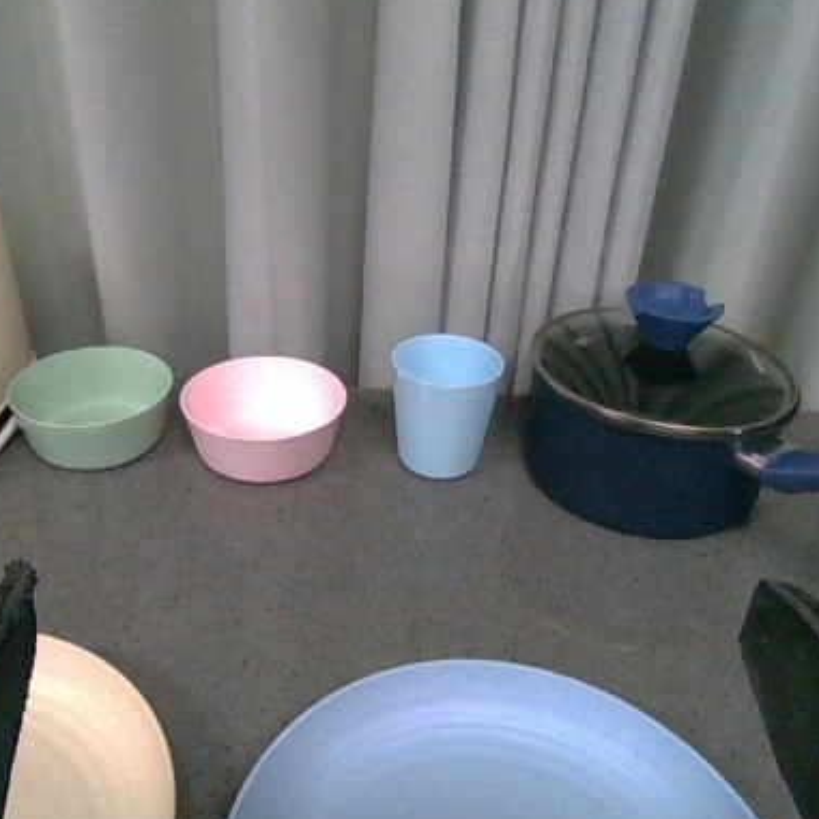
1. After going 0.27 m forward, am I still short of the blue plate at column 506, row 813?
no
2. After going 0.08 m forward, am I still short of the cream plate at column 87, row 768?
yes
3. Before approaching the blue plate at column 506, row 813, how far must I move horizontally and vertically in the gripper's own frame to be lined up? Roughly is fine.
right: 8 cm and down: 27 cm
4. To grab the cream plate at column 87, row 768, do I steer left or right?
left
